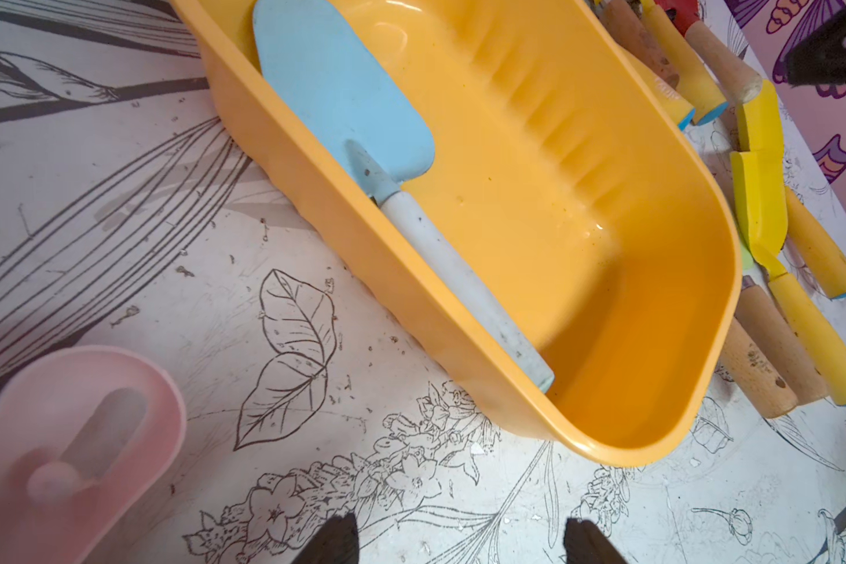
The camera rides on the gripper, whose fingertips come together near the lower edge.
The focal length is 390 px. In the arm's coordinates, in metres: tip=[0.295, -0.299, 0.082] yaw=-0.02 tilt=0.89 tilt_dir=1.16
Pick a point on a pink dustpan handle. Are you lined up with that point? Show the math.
Pink dustpan handle: pixel (16, 524)
Going straight down, the gripper lands at: (387, 511)
Gap right in the picture: about -0.097 m
Gap up in the picture: about 0.004 m
Picture right, in the arm's axes = (cos(yaw), sin(yaw)) = (cos(-0.02), sin(-0.02)) = (1.000, -0.020)
Picture up, in the arm's axes = (-sin(yaw), cos(yaw)) = (0.020, 1.000)
Move = gap right * picture right + gap up * picture up = -0.097 * (1.000, -0.020) + 0.004 * (0.020, 1.000) = (-0.097, 0.006) m
Goal = tip + move = (0.295, -0.299) + (-0.097, 0.006) = (0.198, -0.293) m
Distance to move = sqrt((-0.097)^2 + 0.006^2) = 0.097 m
Lined up (within 0.02 m)? 0.097 >= 0.02, so no
